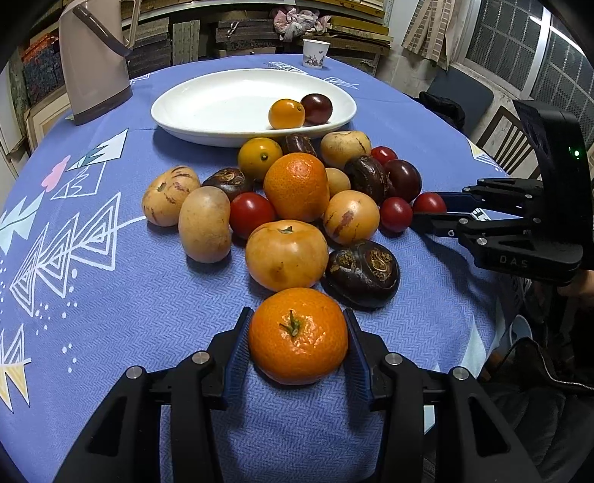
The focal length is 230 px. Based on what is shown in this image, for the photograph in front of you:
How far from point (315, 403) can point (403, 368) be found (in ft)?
0.181

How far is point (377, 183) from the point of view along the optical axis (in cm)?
15.9

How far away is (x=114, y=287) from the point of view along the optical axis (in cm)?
11.9

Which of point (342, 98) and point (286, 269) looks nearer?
point (286, 269)

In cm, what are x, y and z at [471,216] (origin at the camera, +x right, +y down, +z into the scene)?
(13.0, -2.1, 13.8)

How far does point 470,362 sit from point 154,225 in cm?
24.6

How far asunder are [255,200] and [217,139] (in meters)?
0.086

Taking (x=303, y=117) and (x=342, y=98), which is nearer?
(x=303, y=117)

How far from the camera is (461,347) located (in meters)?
0.115

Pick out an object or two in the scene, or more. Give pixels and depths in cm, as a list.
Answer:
- mandarin (298,335): 8.9 cm
- white plate (206,110): 26.2 cm

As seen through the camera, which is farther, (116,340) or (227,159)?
(227,159)

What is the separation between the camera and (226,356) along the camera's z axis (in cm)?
7.7

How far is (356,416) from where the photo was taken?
91 mm

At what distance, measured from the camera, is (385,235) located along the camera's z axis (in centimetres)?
16.9

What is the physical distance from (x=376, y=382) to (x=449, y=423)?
0.031m

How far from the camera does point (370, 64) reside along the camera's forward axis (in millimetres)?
1315

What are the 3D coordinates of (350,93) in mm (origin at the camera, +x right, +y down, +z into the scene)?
(102, -286, 377)

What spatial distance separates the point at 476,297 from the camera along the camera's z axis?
0.138m
